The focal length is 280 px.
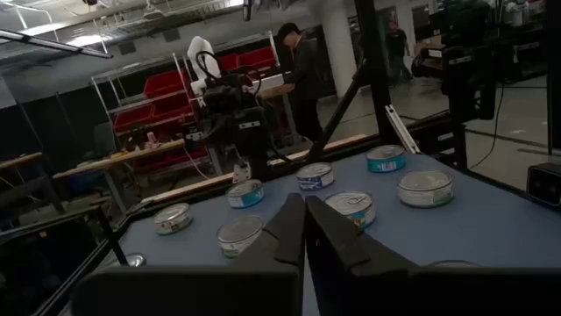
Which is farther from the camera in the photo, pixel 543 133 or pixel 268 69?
pixel 268 69

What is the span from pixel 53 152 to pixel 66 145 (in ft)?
0.520

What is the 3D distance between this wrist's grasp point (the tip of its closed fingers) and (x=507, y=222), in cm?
39.1

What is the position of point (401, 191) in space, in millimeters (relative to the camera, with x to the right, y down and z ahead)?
(200, 52, 476)

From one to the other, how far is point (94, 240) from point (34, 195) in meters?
1.945

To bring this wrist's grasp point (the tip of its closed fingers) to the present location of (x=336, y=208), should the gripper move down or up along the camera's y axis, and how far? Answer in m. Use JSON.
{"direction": "down", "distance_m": 0.058}

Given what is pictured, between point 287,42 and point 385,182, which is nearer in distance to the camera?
point 385,182

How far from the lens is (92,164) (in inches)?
112.02

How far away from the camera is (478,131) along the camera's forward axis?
2.914 metres

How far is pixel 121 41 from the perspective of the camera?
3.901m

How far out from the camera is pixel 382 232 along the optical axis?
0.421 meters

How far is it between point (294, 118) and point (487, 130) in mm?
1993

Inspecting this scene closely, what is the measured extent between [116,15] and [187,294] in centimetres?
485.1

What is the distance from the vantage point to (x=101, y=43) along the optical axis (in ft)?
12.555

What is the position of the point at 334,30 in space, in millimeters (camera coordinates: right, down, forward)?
(826, -2063, 4481)

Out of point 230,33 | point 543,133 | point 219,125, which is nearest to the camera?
point 219,125

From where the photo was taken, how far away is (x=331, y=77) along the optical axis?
463.1 cm

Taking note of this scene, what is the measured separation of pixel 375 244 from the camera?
2.70 inches

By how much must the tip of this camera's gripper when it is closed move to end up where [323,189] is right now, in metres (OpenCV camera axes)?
(0.079, 0.043, 0.511)

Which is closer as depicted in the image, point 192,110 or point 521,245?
point 521,245

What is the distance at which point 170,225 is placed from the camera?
604 millimetres

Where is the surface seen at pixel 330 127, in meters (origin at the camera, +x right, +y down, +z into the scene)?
(0.128, -0.088, 0.763)

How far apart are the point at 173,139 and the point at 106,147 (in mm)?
875

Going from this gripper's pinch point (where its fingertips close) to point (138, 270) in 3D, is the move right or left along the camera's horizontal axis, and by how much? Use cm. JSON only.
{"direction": "left", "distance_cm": 2.8}

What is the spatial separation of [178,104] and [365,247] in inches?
150.38

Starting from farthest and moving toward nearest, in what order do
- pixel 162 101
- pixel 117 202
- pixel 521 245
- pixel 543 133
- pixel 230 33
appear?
1. pixel 230 33
2. pixel 162 101
3. pixel 117 202
4. pixel 543 133
5. pixel 521 245

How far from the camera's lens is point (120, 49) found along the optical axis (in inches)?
153.70
